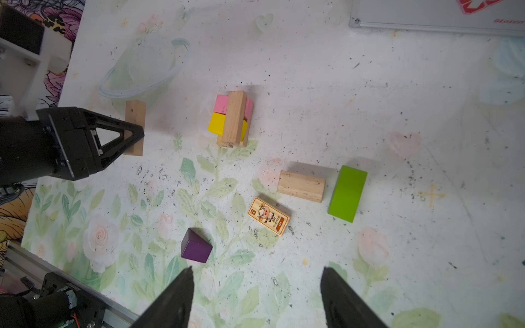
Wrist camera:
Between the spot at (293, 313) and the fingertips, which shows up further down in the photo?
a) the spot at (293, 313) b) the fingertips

a) the spot at (293, 313)

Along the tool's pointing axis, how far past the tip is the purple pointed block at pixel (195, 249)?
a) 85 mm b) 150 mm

b) 150 mm

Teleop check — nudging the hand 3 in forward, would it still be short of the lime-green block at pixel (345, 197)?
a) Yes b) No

a) Yes

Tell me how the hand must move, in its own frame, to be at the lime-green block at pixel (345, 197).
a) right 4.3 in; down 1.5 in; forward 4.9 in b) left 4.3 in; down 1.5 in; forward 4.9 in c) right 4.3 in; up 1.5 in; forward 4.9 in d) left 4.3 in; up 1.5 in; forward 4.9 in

a) right 4.3 in; down 1.5 in; forward 4.9 in

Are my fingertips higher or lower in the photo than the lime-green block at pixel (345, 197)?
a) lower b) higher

a) lower

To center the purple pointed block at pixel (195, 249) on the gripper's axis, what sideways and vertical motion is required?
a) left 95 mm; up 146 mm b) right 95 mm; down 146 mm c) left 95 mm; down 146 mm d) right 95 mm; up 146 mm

c) left 95 mm; down 146 mm

